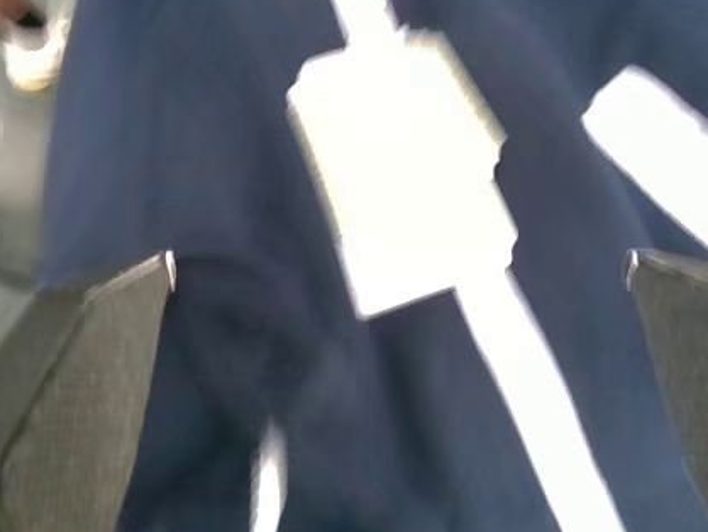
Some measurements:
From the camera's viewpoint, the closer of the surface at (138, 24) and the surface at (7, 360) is the surface at (7, 360).
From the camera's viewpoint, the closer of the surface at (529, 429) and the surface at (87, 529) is the surface at (87, 529).
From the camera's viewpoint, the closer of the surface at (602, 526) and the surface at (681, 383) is the surface at (681, 383).
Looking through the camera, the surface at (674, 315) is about 9.2 cm away.
